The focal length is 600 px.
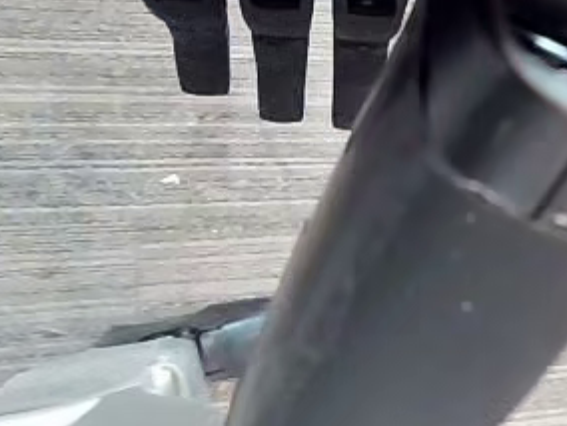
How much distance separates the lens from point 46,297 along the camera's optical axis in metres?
0.611

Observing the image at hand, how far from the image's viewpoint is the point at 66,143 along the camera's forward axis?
584 mm

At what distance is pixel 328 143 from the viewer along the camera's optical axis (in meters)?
0.590

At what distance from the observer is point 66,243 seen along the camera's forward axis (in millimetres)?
602

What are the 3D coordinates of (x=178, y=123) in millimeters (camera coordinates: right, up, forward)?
(-97, 86, 583)

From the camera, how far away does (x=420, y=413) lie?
0.243ft

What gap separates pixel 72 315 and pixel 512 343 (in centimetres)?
59.5

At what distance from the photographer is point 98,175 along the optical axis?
1.938 ft

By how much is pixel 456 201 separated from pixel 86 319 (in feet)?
1.970

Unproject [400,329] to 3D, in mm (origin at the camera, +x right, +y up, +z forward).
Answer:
(13, -13, 67)

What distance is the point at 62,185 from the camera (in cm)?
59.1

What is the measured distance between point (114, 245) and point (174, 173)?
0.085 metres

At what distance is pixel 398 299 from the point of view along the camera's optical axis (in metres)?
0.065

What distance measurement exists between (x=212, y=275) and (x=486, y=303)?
56.0 centimetres

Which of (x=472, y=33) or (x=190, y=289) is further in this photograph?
(x=190, y=289)

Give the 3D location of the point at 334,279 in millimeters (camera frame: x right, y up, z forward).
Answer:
(6, -7, 69)

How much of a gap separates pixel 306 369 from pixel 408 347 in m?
0.016

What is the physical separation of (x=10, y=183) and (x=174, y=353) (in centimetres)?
22.2

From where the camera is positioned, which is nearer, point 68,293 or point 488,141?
point 488,141

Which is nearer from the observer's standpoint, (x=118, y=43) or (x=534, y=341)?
(x=534, y=341)

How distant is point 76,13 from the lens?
22.04 inches
